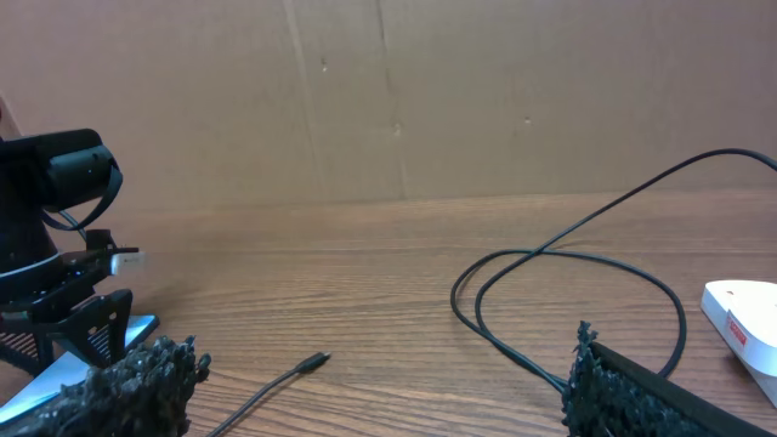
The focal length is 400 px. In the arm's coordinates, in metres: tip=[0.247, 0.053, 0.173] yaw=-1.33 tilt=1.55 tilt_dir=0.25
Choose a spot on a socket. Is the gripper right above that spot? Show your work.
Socket: at (743, 318)
Going straight down, the gripper lands: below the image
Error right in the image ≈ 0.222 m
Error up in the image ≈ 0.139 m
Image right, in the arm's axes = (cos(yaw), sin(yaw)) = (cos(-1.33), sin(-1.33)) = (0.238, -0.971)
Image up, in the arm's axes = (-sin(yaw), cos(yaw)) = (0.971, 0.238)
Move = error right × image right + error up × image up = 0.222 × (0.238, -0.971) + 0.139 × (0.971, 0.238) = (0.188, -0.182) m
New position = tip + move = (0.247, 0.053) + (0.188, -0.182) = (0.435, -0.129) m
Distance to move = √(0.188² + (-0.182)²) = 0.262 m
Lined up (within 0.02 m)? 0.262 ≥ 0.02, so no
